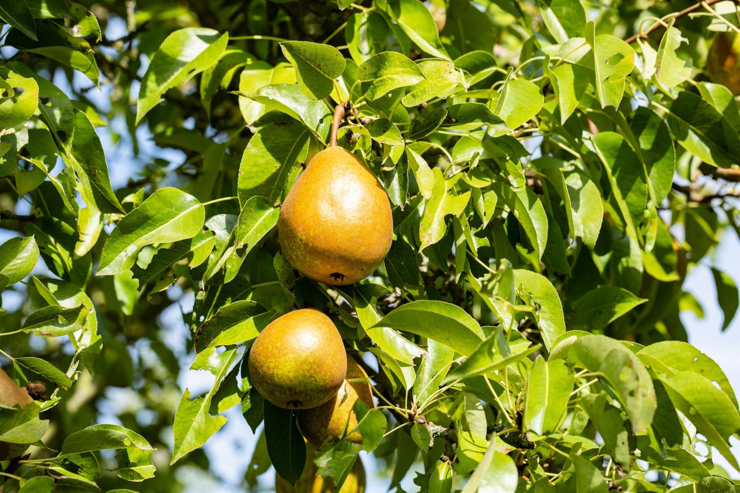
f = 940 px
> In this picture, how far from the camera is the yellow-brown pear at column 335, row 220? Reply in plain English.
Roughly 52.0 cm.
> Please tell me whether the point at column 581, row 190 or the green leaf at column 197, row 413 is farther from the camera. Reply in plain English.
It would be the point at column 581, row 190.
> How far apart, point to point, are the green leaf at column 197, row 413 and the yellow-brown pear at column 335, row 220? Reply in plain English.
Estimated: 14.6 cm.
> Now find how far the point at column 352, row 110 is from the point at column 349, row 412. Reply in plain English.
Roughly 18.8 cm in a straight line.
